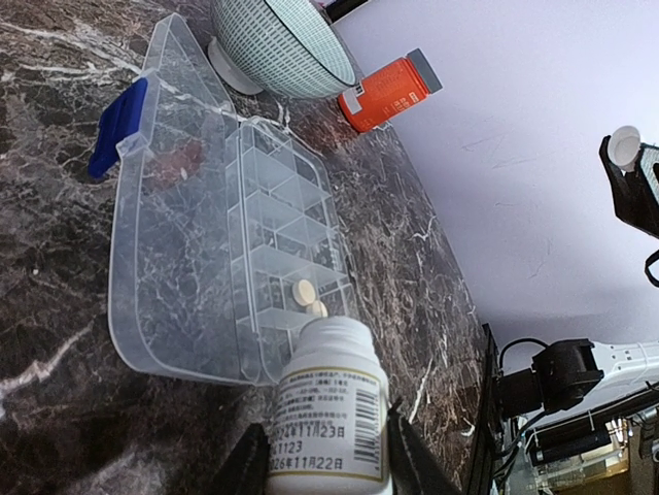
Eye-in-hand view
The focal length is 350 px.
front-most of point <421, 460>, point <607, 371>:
Point <421, 460>.
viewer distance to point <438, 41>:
23.0 in.
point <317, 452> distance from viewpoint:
2.8 in.
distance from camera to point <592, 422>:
20.5 in.
